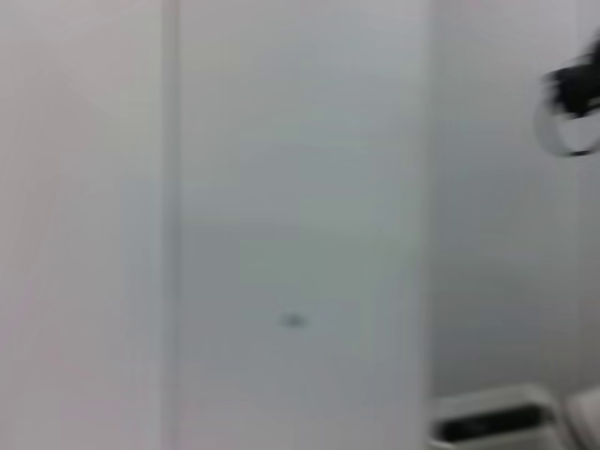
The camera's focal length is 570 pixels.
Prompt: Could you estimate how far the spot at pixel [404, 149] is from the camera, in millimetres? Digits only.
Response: 883

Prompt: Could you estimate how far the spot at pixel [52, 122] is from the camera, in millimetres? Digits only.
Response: 623

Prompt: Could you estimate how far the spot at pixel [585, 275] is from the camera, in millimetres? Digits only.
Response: 1286

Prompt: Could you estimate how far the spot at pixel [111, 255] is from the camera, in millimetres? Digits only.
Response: 724

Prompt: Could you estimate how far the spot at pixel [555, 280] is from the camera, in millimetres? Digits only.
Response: 1292

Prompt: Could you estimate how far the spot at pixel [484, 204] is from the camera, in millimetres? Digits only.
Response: 1262

